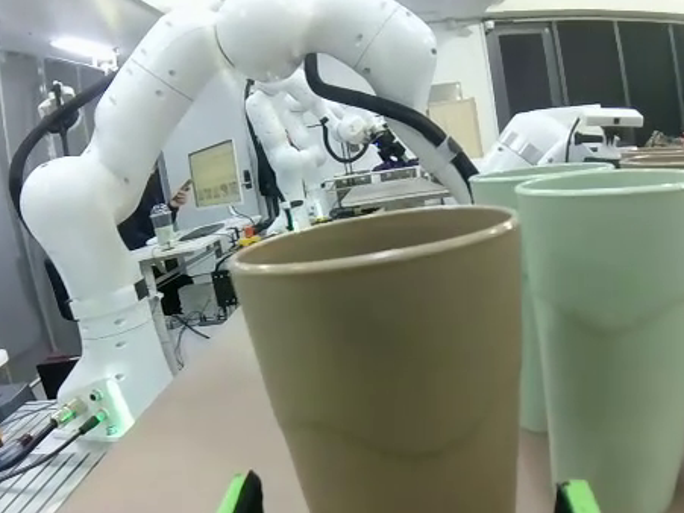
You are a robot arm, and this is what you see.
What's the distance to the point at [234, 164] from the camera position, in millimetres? I'd estimate 3038 mm.
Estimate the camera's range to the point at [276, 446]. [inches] Looks like 14.4 in.
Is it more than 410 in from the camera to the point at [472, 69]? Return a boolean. false
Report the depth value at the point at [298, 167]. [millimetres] It's about 2430 mm away.
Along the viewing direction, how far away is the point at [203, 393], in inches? Looks like 19.1 in.
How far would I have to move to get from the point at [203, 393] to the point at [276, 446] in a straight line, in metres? That's roughly 0.146 m.
